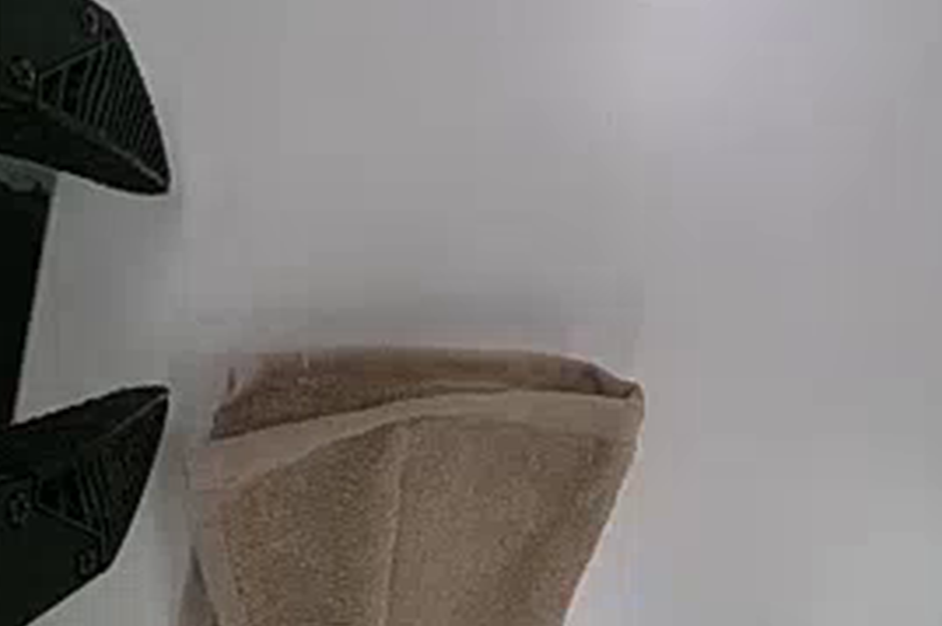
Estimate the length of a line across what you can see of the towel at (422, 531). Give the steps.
Real size ≈ 14.1 cm
Endpoints: (197, 531), (600, 531)
Size in pixels = 600 − 197 = 403 px
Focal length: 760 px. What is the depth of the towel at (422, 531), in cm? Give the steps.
Distance from the camera = focal length × real size / size in pixels = 760 × 14.1 / 403 = 26.6 cm
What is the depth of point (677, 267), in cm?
30.0
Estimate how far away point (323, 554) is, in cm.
24.0
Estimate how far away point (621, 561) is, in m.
0.33
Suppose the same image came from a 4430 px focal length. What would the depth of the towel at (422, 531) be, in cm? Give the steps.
Distance from the camera = focal length × real size / size in pixels = 4430 × 14.1 / 403 = 155.0 cm
